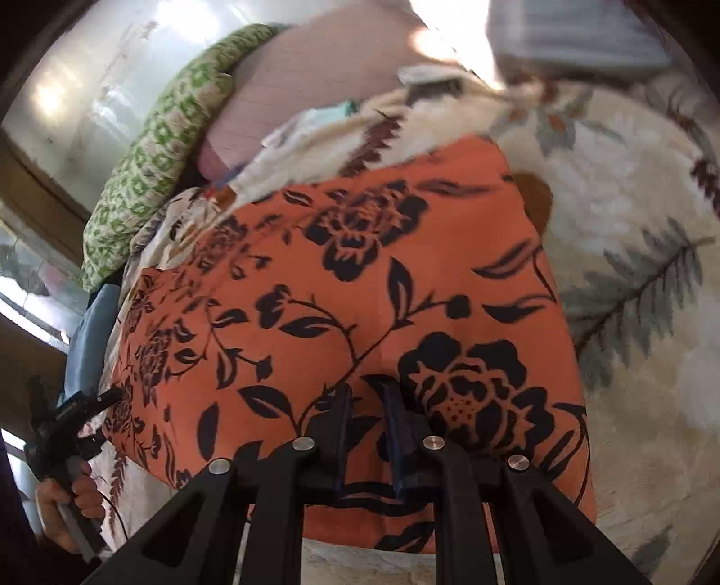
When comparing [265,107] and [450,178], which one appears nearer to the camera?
[450,178]

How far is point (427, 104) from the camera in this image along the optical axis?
0.854ft

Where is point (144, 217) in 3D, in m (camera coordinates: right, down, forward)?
(-0.477, -0.217, 0.427)

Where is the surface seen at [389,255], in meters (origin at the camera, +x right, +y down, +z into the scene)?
(0.013, -0.031, 0.139)

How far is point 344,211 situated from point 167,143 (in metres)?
0.439

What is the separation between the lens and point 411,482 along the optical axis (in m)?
0.065

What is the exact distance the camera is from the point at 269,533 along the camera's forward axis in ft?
0.138

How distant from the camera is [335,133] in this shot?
30.0cm

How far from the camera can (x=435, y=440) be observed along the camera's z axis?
7.7 cm

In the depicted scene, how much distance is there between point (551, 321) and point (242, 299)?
0.176 meters

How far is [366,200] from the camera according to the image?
0.164 m

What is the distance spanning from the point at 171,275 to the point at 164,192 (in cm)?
25.3

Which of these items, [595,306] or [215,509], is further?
[595,306]

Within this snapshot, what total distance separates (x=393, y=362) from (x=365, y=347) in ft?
0.058

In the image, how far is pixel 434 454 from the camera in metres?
0.071

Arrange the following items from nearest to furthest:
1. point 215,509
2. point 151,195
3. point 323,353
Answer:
point 215,509
point 323,353
point 151,195

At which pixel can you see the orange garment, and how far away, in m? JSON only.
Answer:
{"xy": [360, 279], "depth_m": 0.145}

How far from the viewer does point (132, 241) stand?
465 mm
